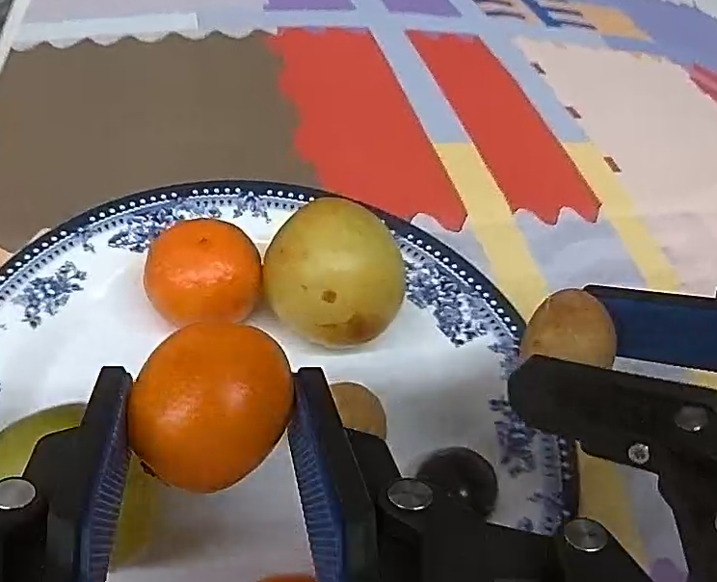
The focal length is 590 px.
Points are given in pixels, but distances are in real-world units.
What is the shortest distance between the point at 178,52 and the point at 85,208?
0.14 metres

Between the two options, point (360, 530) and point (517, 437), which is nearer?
point (360, 530)

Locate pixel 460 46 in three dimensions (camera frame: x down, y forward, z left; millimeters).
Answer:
(-161, 376, -76)

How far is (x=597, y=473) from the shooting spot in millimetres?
203

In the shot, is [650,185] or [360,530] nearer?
[360,530]

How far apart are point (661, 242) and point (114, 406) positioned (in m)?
0.29

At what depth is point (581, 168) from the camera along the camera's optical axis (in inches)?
12.37

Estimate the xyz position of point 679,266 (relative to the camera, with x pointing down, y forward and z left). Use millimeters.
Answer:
(-8, 282, -173)

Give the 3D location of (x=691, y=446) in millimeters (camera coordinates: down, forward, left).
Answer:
(30, 98, -65)

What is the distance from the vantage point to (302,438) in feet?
0.34

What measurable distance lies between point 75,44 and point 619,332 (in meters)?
0.33

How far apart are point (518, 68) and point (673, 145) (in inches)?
4.74

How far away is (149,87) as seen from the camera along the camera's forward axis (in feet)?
0.95

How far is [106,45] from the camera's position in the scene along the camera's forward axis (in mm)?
312

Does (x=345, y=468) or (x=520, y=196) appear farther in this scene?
(x=520, y=196)

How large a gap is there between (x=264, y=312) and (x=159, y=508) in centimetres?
7.9

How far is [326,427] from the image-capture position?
0.329 feet

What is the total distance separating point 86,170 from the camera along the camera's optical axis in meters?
0.24

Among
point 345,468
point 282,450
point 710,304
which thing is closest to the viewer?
point 345,468

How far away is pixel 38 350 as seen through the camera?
0.583 feet

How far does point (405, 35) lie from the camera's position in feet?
1.22

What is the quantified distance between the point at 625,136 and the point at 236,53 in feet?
0.83

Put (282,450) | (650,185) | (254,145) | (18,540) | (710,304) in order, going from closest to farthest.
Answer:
1. (18,540)
2. (710,304)
3. (282,450)
4. (254,145)
5. (650,185)
